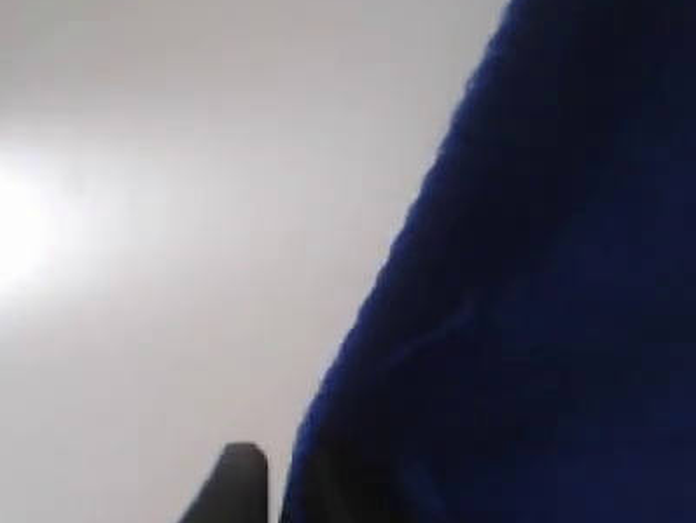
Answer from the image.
**Camera-to-spot at [217, 84] range?
1: 29.5cm
2: 56.8cm
3: 15.3cm
4: 8.0cm**
1

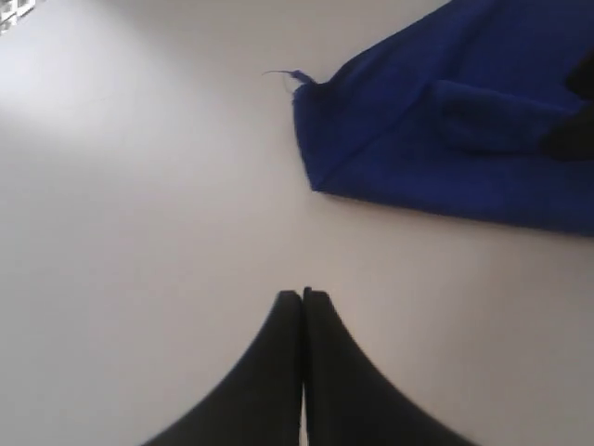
**Camera-to-spot at [19, 37] range?
1: 32.3cm
2: 66.7cm**
2

